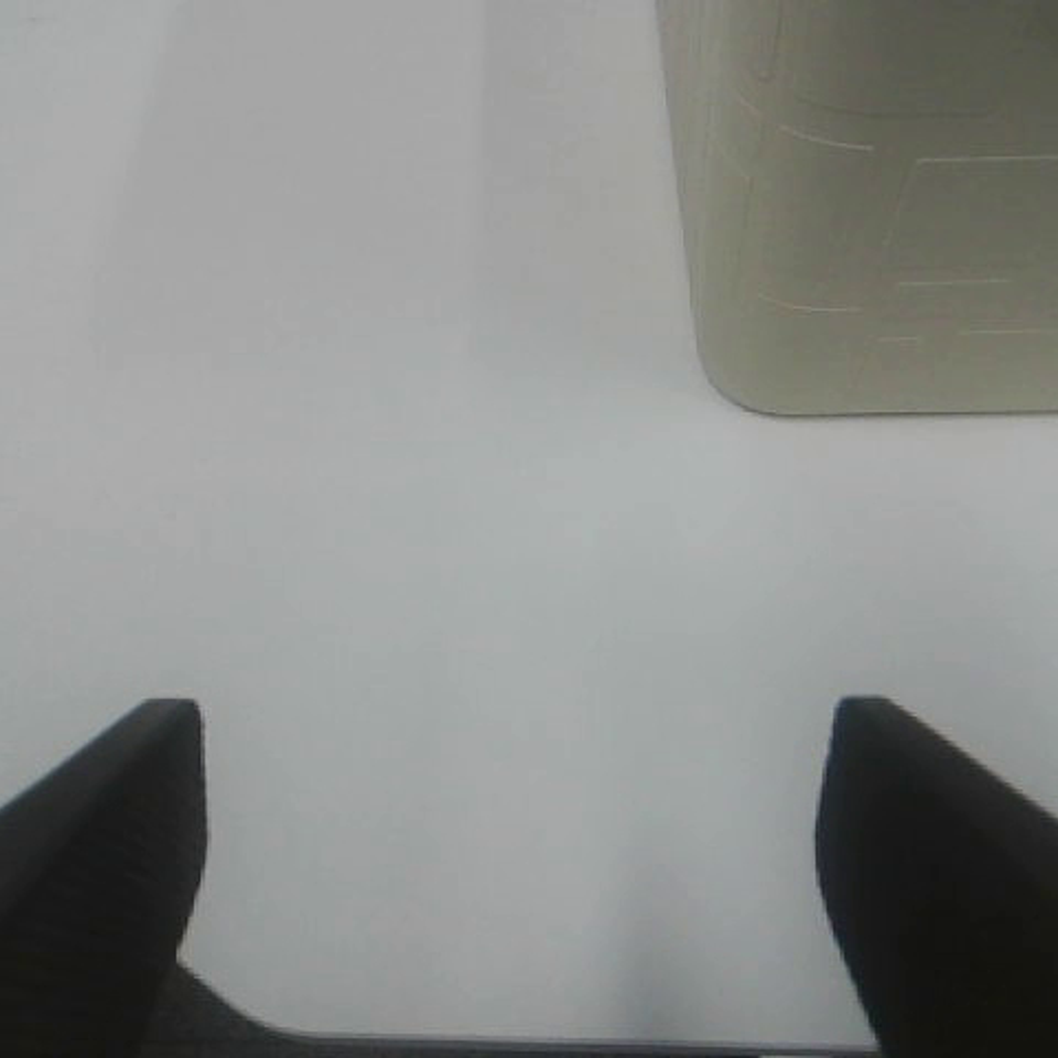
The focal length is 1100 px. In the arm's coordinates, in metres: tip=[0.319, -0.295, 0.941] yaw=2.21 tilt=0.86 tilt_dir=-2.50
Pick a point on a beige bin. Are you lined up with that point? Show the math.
Beige bin: pixel (953, 221)
Where the gripper would land if lowered straight down: (493, 972)
Offset right in the picture ≈ 0.129 m
Offset up in the picture ≈ 0.191 m
Picture right, in the arm's axes = (cos(yaw), sin(yaw)) = (cos(2.21), sin(2.21)) = (-0.597, 0.803)
Picture up, in the arm's axes = (-sin(yaw), cos(yaw)) = (-0.803, -0.597)
Move = offset right × picture right + offset up × picture up = 0.129 × (-0.597, 0.803) + 0.191 × (-0.803, -0.597) = (-0.230, -0.010) m
New position = tip + move = (0.319, -0.295) + (-0.230, -0.010) = (0.089, -0.305) m
Distance to move = √((-0.230)² + (-0.010)²) = 0.230 m
Lined up (within 0.02 m)? 0.230 ≥ 0.02, so no
